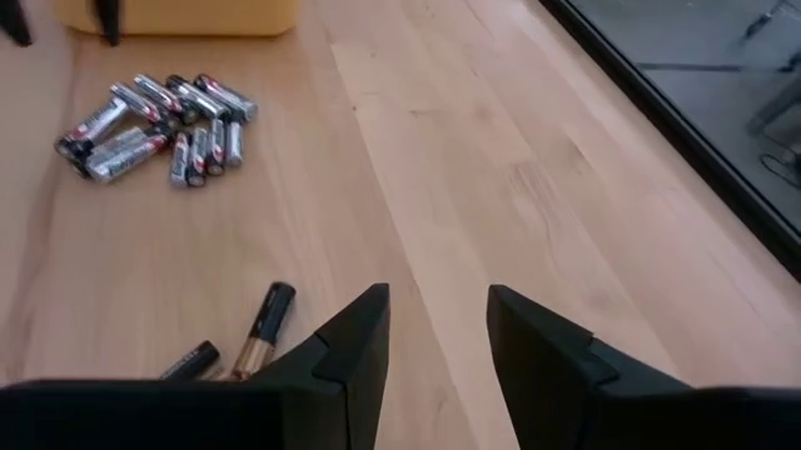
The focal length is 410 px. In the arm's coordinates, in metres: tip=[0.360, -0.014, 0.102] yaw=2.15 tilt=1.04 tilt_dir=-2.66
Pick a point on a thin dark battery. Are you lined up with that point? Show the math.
Thin dark battery: pixel (198, 149)
Where the gripper would land if lowered vertically: (389, 409)
Offset right in the image ≈ -0.126 m
Offset up in the image ≈ 0.143 m
Image right, in the arm's axes = (cos(yaw), sin(yaw)) = (cos(2.15), sin(2.15)) = (-0.547, 0.837)
Image up, in the arm's axes = (-sin(yaw), cos(yaw)) = (-0.837, -0.547)
Move = offset right × image right + offset up × image up = -0.126 × (-0.547, 0.837) + 0.143 × (-0.837, -0.547) = (-0.051, -0.184) m
Target = tip + move = (0.360, -0.014) + (-0.051, -0.184) = (0.309, -0.198) m
Distance to move = √((-0.051)² + (-0.184)²) = 0.191 m
Lined up (within 0.02 m)? 0.191 ≥ 0.02, so no
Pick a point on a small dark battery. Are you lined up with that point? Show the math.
Small dark battery: pixel (73, 145)
Where the gripper would land if lowered vertically: (389, 409)
Offset right in the image ≈ -0.190 m
Offset up in the image ≈ 0.129 m
Image right, in the arm's axes = (cos(yaw), sin(yaw)) = (cos(2.15), sin(2.15)) = (-0.547, 0.837)
Image up, in the arm's axes = (-sin(yaw), cos(yaw)) = (-0.837, -0.547)
Move = offset right × image right + offset up × image up = -0.190 × (-0.547, 0.837) + 0.129 × (-0.837, -0.547) = (-0.004, -0.230) m
Target = tip + move = (0.360, -0.014) + (-0.004, -0.230) = (0.356, -0.244) m
Distance to move = √((-0.004)² + (-0.230)²) = 0.230 m
Lined up (within 0.02 m)? 0.230 ≥ 0.02, so no
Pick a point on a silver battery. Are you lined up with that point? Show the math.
Silver battery: pixel (213, 108)
Where the gripper would land if lowered vertically: (389, 409)
Offset right in the image ≈ -0.127 m
Offset up in the image ≈ 0.180 m
Image right, in the arm's axes = (cos(yaw), sin(yaw)) = (cos(2.15), sin(2.15)) = (-0.547, 0.837)
Image up, in the arm's axes = (-sin(yaw), cos(yaw)) = (-0.837, -0.547)
Move = offset right × image right + offset up × image up = -0.127 × (-0.547, 0.837) + 0.180 × (-0.837, -0.547) = (-0.081, -0.205) m
Target = tip + move = (0.360, -0.014) + (-0.081, -0.205) = (0.279, -0.219) m
Distance to move = √((-0.081)² + (-0.205)²) = 0.220 m
Lined up (within 0.02 m)? 0.220 ≥ 0.02, so no
